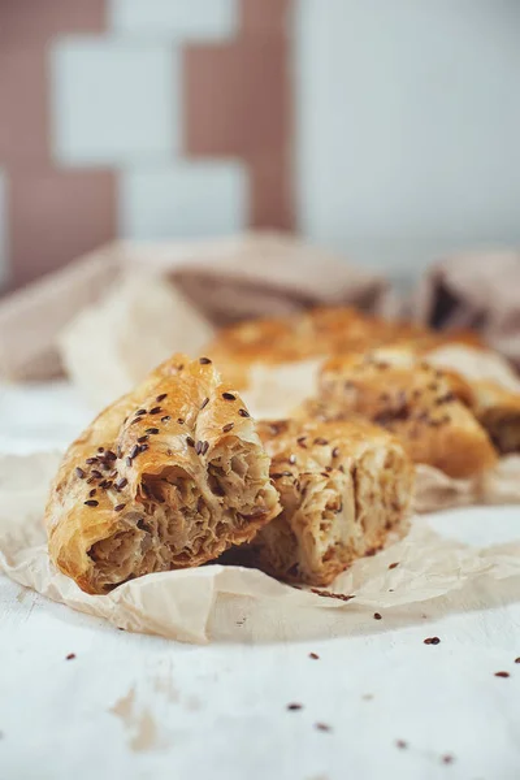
<question>If you measured straight from point (225, 609) to the broken pastry piece at (160, 480) with a ruler, what would you get in centimetres? Reply in plain English.</question>
<answer>Best guess: 5.0 centimeters.</answer>
<question>What's the z-distance of the broken pastry piece at (160, 480) from the camera in centimetres? Reply in plain English.</question>
<answer>Estimated at 50.0 centimeters.</answer>
<question>distance camera point (209, 524)
Measure in centimetres. Reply in plain English.</question>
<answer>It's about 50.2 centimeters away.</answer>
<question>Estimate depth: point (176, 521). Measure in centimetres. Reply in plain English.</question>
<answer>It's about 50.0 centimeters away.</answer>
<question>what is distance of point (187, 580) to the camera
Measure in centimetres. Reply in plain English.</question>
<answer>About 49.4 centimeters.</answer>
<question>What distance is point (225, 609) from the camera at in centimetres? Reply in plain English.</question>
<answer>I'd say 50.1 centimeters.</answer>
<question>Next, the distance between point (209, 524) and point (187, 580). Measure in centimetres. Reply in plain English.</question>
<answer>Somewhere around 2.2 centimeters.</answer>
